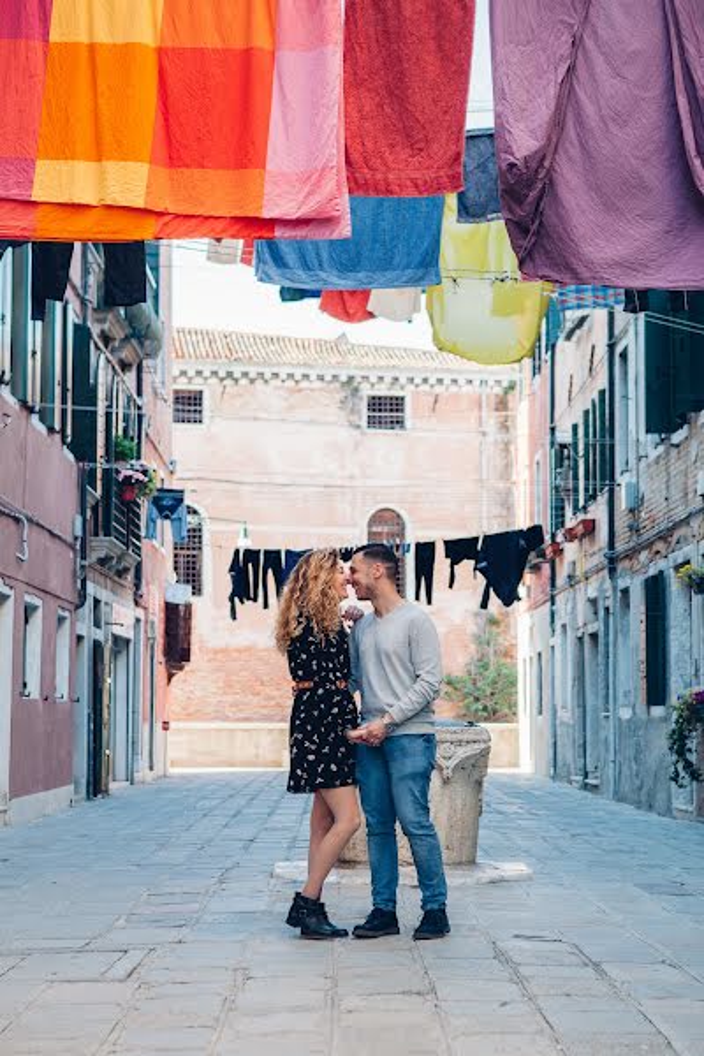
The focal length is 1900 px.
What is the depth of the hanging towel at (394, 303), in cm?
1425.8
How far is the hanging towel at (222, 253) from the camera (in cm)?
1402.3
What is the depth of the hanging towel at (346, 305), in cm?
1370.3
